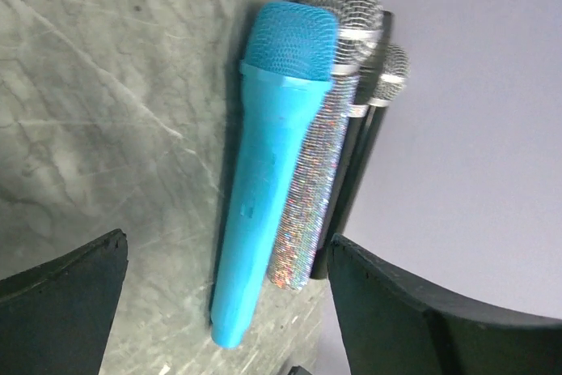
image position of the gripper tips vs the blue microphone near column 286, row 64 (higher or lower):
lower
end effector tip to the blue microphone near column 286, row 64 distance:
3.4 inches
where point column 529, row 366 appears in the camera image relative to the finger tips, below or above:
below
